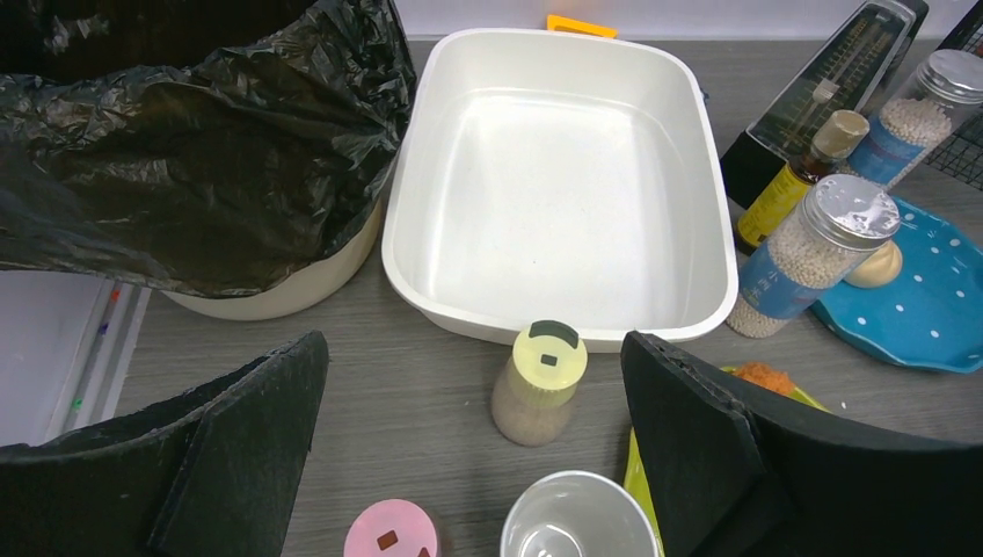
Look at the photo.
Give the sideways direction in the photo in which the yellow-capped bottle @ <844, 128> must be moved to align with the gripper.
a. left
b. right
a.
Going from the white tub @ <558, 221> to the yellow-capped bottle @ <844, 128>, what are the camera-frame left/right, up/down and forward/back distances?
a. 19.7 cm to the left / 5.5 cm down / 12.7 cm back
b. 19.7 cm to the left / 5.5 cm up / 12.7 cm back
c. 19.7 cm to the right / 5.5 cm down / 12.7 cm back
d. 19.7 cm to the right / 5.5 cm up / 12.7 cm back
d.
